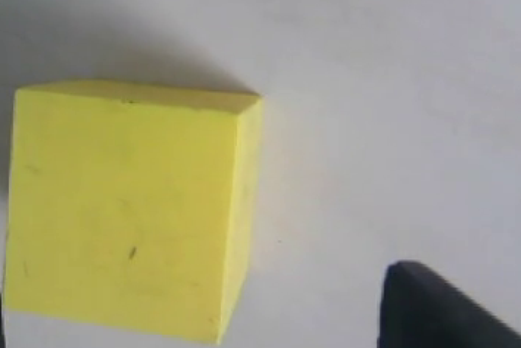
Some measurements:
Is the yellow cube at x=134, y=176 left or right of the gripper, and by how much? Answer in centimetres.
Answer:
Something like 1.3 cm to the left.
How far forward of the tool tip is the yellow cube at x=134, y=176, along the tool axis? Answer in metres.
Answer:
0.067 m from the fingertips.
